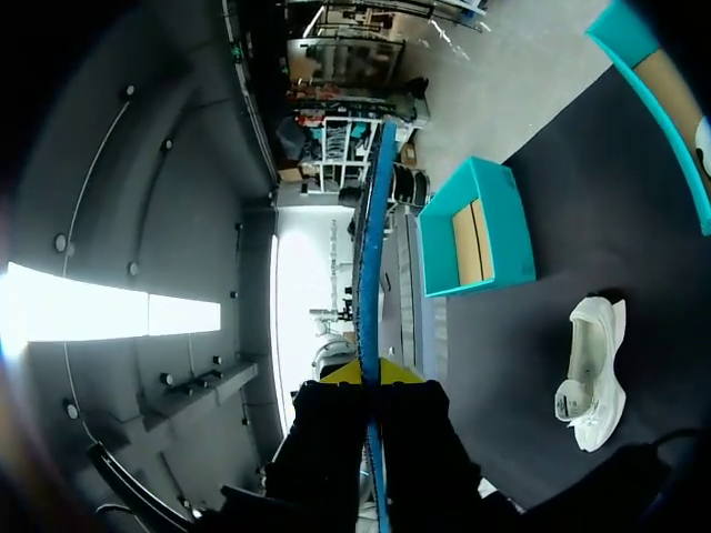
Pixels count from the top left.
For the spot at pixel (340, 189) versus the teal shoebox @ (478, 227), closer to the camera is the teal shoebox @ (478, 227).
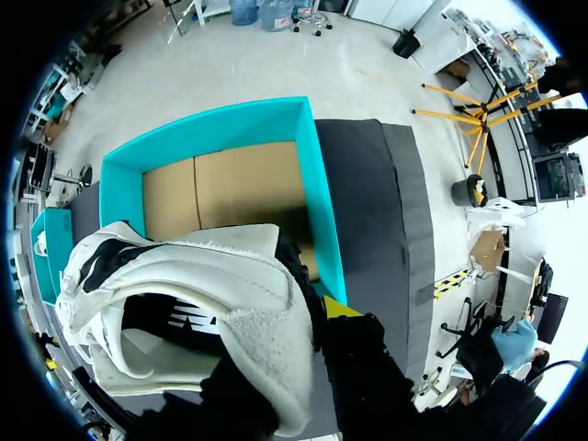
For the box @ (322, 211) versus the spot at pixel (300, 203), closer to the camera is the box @ (322, 211).
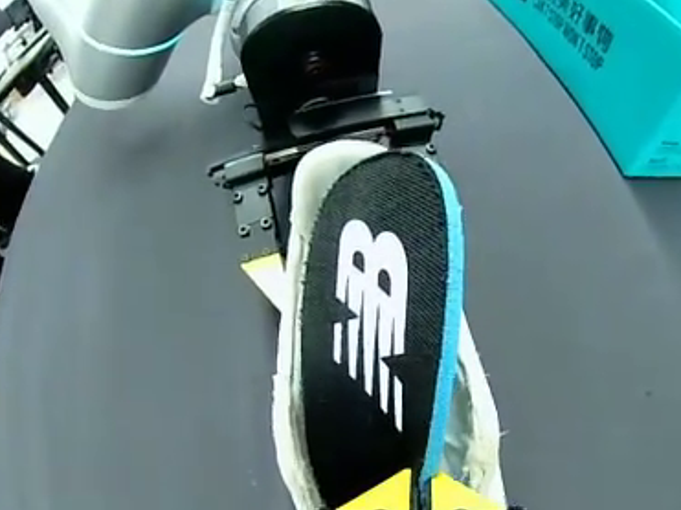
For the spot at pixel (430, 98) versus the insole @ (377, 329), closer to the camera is the insole @ (377, 329).
